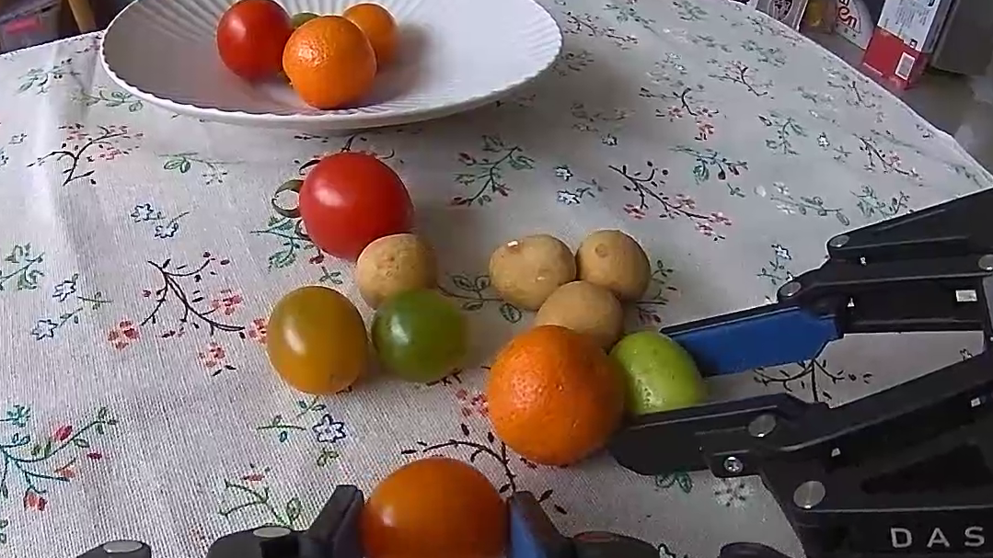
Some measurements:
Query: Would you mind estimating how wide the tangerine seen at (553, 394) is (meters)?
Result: 0.036m
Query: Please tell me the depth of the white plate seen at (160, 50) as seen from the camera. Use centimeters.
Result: 27.1cm
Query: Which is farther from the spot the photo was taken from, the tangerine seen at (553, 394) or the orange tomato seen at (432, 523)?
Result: the tangerine
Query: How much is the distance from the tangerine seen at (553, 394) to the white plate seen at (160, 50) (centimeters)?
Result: 23.6cm
